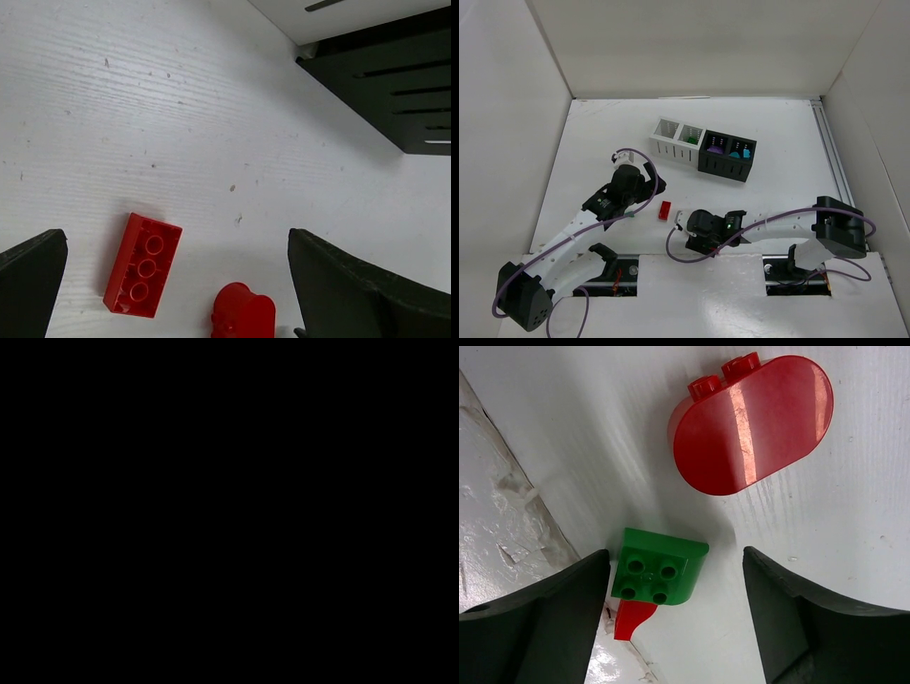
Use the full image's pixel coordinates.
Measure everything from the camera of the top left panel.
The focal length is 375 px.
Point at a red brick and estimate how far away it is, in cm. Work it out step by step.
Pixel: (144, 265)
Edge pixels: (126, 314), (157, 220)
Apparent size = √((157 - 126)² + (314 - 220)²) = 99 px
Physical size ≈ 6.4 cm
Distance from the camera = focal length × physical size / apparent size = 375 × 6.4 / 99 = 24.2 cm
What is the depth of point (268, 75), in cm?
29.9
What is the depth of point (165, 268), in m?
0.250
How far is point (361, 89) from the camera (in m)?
0.310
